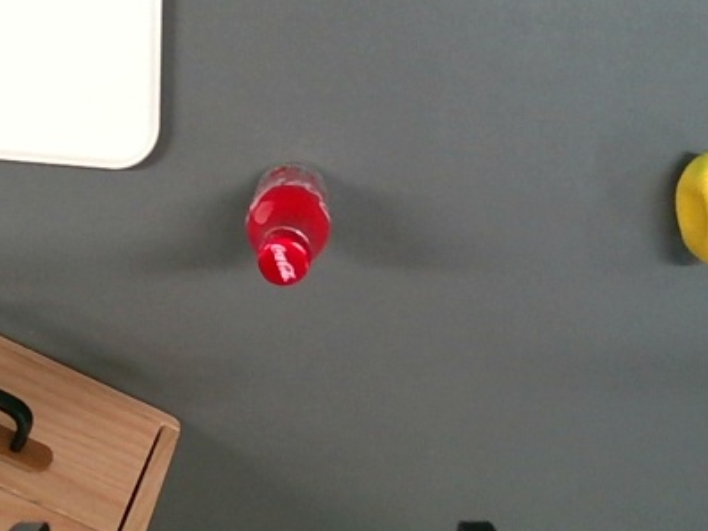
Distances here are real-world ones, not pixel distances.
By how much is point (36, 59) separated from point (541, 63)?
14.26 inches

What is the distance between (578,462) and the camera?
0.615 metres

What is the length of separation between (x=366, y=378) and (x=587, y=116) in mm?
264

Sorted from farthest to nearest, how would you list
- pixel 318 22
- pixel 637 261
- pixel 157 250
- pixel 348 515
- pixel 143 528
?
pixel 348 515, pixel 637 261, pixel 157 250, pixel 318 22, pixel 143 528

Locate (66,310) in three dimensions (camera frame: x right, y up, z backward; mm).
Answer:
(-232, -37, -536)

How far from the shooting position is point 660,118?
0.534 metres

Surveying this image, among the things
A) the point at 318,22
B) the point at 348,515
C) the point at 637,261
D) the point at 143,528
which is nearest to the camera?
the point at 143,528

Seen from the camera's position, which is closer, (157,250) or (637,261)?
(157,250)

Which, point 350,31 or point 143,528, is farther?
point 350,31

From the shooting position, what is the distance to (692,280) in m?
0.574

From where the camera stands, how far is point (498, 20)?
50.3 cm

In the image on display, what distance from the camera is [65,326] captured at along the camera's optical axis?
0.539m

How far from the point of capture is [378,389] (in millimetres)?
578

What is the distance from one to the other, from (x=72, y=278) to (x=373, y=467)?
11.89 inches

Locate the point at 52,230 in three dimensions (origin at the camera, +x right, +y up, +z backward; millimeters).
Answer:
(-234, 27, -516)

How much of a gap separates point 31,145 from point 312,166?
21.1 cm

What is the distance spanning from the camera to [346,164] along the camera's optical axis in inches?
20.58

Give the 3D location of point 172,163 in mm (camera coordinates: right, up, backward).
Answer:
(-137, 77, -510)

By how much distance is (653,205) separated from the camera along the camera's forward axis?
55.3 cm

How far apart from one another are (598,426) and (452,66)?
33.0 centimetres

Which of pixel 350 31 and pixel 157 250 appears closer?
pixel 350 31

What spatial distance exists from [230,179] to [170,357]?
157mm

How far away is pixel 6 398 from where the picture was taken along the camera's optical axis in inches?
16.47
